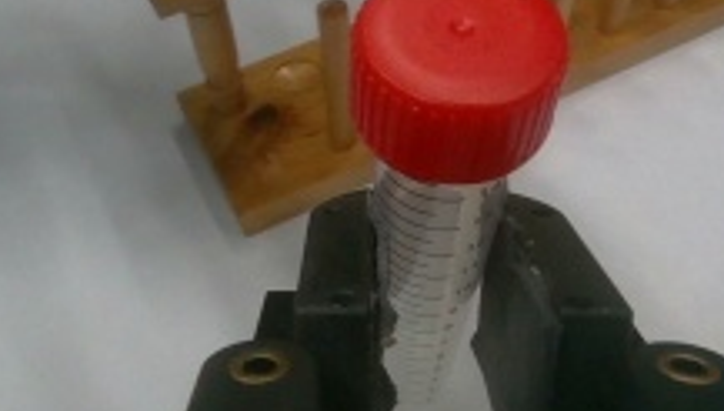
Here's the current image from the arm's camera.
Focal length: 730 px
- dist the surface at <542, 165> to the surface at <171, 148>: 143 millimetres.
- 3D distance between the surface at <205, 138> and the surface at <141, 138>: 37 millimetres.
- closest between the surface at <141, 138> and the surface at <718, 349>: The surface at <718, 349>.
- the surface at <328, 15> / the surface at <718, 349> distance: 157 millimetres.
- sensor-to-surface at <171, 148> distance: 284 millimetres.
